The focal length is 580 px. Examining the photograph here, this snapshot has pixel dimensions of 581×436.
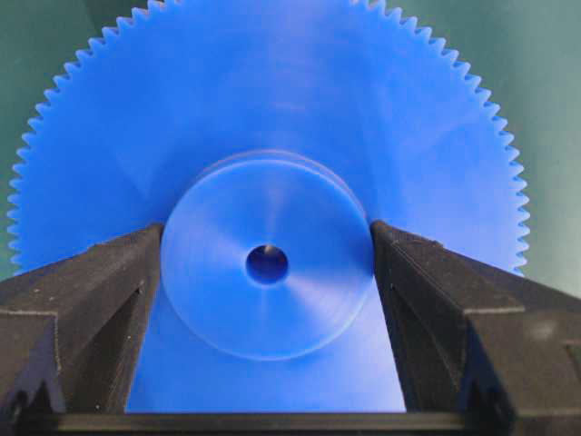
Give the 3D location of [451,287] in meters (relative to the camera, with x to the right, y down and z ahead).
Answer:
(0.032, 0.014, 0.106)

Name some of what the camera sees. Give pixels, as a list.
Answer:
- large gear (264, 154)

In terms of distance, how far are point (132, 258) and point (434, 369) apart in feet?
0.251

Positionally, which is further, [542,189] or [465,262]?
[542,189]

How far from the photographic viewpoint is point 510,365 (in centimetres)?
8.8

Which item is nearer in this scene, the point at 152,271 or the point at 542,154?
the point at 152,271

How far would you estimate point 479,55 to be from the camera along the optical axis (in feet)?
0.718

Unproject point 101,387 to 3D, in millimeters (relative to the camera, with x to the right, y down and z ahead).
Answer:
(-40, 39, 129)

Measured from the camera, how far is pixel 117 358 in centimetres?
13.7

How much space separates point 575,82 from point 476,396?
174 millimetres

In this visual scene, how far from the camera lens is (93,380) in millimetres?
128

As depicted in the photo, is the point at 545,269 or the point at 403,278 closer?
the point at 403,278

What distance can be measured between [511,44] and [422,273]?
14.2 cm

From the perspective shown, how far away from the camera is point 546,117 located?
0.228 m

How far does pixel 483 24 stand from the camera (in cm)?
21.6

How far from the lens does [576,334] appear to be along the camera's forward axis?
0.089 m

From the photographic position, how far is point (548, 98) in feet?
0.741

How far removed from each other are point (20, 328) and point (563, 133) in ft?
0.693
